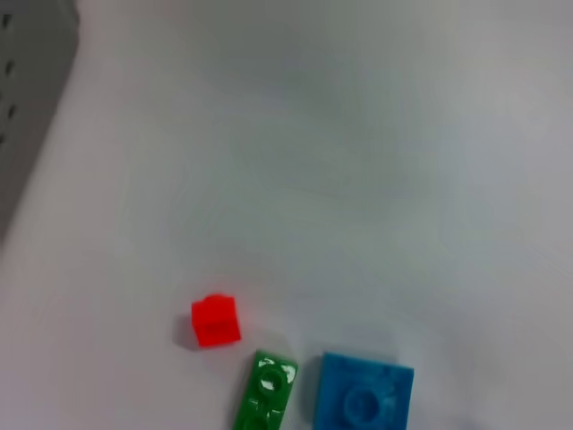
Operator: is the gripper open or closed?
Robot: can't tell from this view
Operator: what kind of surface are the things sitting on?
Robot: a plain, whitish surface
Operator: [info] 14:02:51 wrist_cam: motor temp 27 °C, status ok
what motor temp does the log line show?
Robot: 27 °C
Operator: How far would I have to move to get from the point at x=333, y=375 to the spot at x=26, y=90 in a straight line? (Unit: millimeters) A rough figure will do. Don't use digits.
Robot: one hundred forty-one millimetres
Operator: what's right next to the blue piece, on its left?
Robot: a green block
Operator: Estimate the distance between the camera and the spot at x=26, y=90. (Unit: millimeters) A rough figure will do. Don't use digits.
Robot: one hundred seventy-six millimetres
